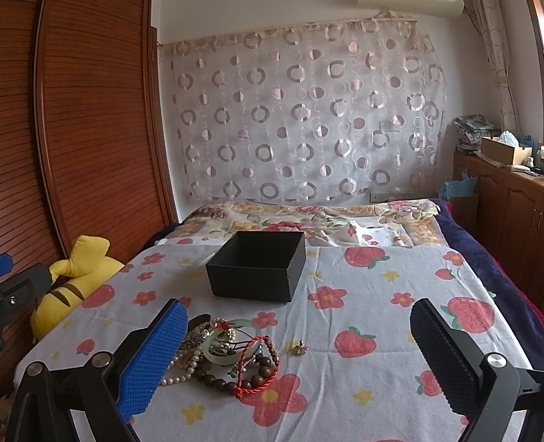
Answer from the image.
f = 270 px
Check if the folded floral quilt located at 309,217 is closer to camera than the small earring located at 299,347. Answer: No
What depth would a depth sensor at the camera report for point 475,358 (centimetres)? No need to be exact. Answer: 6 cm
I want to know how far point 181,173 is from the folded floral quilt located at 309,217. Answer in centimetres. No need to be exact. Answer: 147 cm
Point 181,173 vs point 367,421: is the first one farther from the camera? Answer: Yes
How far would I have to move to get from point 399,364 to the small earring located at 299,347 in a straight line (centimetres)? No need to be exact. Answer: 12 cm
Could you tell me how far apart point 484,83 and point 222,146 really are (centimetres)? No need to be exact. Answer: 236 cm
